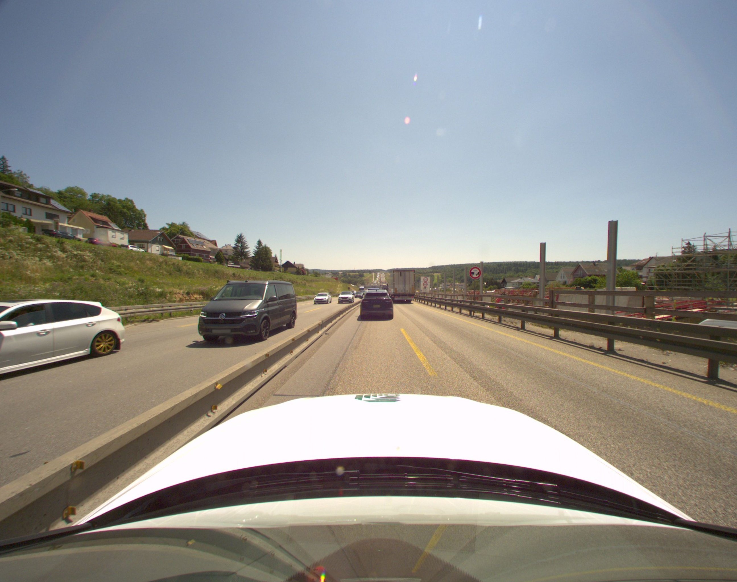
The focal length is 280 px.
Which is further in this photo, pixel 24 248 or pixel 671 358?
pixel 24 248

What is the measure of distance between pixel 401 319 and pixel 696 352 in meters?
10.8

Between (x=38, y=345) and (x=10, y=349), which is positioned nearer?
(x=10, y=349)

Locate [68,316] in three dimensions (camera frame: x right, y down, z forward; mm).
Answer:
(-7044, 616, 6375)

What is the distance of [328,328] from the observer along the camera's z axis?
432 inches

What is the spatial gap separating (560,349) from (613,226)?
8.51 meters

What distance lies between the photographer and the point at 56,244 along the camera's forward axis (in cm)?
3140

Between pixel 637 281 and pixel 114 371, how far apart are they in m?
106

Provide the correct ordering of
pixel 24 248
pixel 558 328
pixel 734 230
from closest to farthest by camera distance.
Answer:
pixel 558 328 < pixel 24 248 < pixel 734 230

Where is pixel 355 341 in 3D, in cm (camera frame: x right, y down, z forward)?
(-55, 157, 843)

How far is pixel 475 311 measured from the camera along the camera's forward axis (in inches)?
708

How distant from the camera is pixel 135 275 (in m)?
37.1

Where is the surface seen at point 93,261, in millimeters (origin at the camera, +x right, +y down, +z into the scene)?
(-34660, -3462, 34151)

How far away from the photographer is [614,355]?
622cm

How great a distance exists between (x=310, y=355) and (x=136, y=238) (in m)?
94.7

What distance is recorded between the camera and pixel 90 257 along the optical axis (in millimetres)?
34175

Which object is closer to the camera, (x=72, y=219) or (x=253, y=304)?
(x=253, y=304)

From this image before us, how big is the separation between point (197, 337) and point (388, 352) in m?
6.94

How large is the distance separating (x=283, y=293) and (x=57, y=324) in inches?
235

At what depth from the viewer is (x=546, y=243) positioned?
1682 centimetres

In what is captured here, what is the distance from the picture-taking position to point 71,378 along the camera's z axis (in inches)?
196

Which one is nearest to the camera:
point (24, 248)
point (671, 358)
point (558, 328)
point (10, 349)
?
point (10, 349)

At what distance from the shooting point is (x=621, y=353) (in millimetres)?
6398
